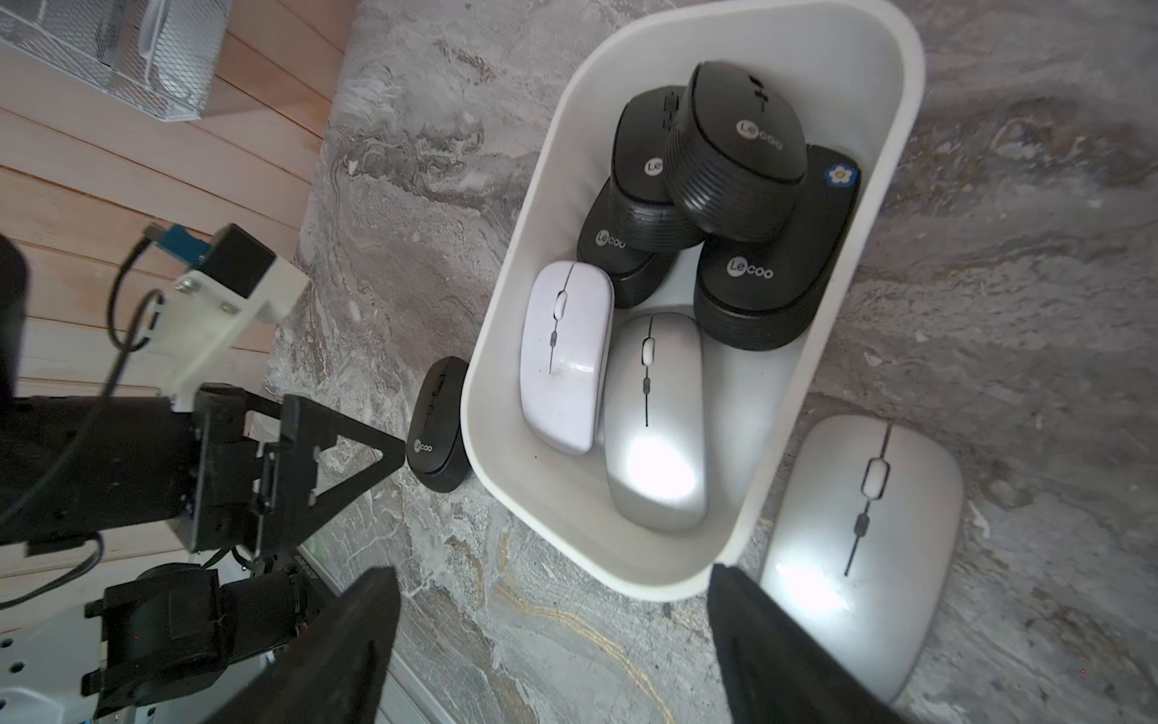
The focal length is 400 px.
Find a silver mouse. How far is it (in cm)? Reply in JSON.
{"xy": [653, 388], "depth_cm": 22.0}
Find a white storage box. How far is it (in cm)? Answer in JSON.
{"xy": [838, 56], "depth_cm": 17.0}
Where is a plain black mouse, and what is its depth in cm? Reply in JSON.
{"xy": [436, 454], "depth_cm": 29.9}
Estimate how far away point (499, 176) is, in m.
0.351
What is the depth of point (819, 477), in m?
0.176
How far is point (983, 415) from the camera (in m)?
0.166
